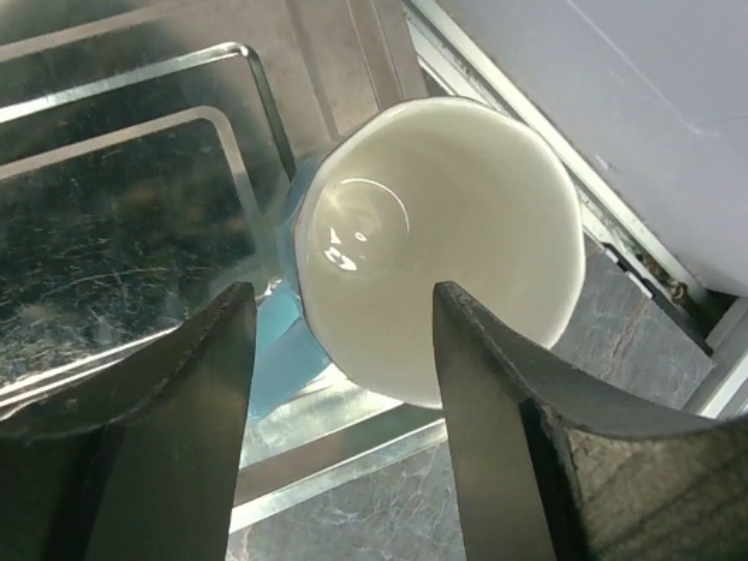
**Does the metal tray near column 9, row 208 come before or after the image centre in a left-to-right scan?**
before

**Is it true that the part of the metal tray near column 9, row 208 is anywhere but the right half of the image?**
yes

